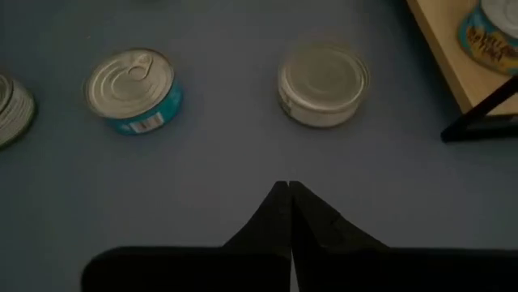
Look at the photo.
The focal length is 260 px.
[request] Judging by the image, how wide do you think the teal-labelled tin seen at <131, 89> is? Roughly is fine.
[reply] about 79 mm
[request] Can you tell how far the teal-labelled tin seen at <131, 89> is from the camera? Roughly is fine.
[reply] about 248 mm
